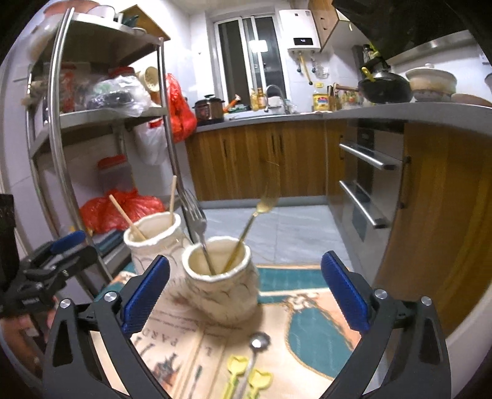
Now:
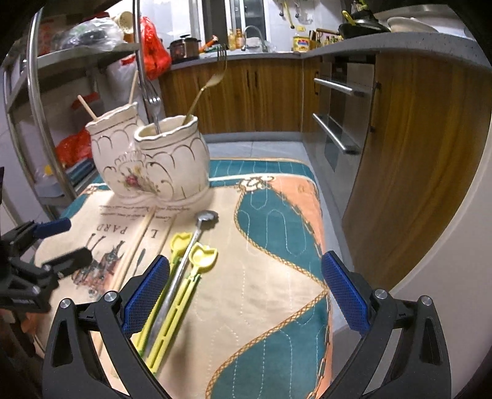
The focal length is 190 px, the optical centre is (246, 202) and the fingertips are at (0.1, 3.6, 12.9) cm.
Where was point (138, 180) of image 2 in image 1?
[188, 302]
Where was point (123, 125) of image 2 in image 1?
[170, 249]
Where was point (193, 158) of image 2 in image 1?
[247, 291]
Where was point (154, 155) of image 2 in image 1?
[209, 292]
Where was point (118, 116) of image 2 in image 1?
[164, 242]
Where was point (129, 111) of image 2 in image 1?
[175, 234]
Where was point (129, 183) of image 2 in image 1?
[178, 301]
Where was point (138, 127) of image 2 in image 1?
[185, 250]
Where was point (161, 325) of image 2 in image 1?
out of view
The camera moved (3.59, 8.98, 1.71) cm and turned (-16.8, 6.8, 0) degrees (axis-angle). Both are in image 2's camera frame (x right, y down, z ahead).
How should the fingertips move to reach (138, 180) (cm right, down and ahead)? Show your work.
Same point in image 1: (188, 302)
Lens distortion: too large to triangulate
Estimated depth ≈ 21.0 cm
Right of the camera ≈ -13.7 cm
Down from the camera ≈ -2.8 cm
Offset = (right, down, depth) - fingertips = (-13.7, -2.8, 21.0) - (0.1, 3.6, 12.9) = (-13.8, -6.4, 8.1) cm
Is that point where the fingertips would close? no
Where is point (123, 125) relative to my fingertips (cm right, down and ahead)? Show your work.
Same point in image 1: (170, 249)
Lens distortion: too large to triangulate
Estimated depth ≈ 18.0 cm
Right of the camera ≈ -14.9 cm
Down from the camera ≈ -9.4 cm
Offset = (right, down, depth) - fingertips = (-14.9, -9.4, 18.0) - (0.1, 3.6, 12.9) = (-15.0, -13.0, 5.1) cm
Is that point where the fingertips would close? no
